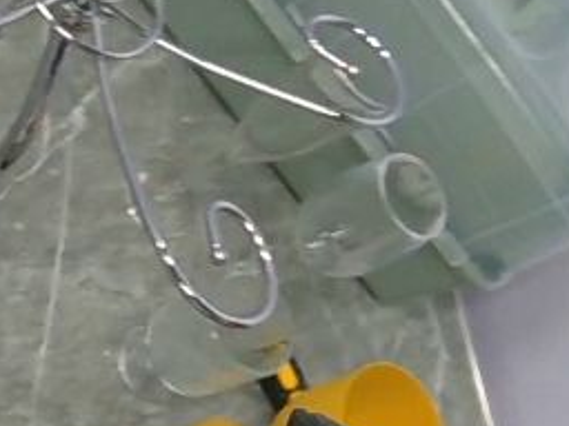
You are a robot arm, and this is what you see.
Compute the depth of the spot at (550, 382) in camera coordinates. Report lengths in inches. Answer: around 37.2in
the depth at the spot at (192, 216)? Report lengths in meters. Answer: around 0.760m
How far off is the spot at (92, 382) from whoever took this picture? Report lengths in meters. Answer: around 0.647m
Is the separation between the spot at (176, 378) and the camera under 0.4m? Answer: no
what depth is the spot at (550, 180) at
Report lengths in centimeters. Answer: around 72.6cm
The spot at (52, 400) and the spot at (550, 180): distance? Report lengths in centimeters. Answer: around 37.3cm
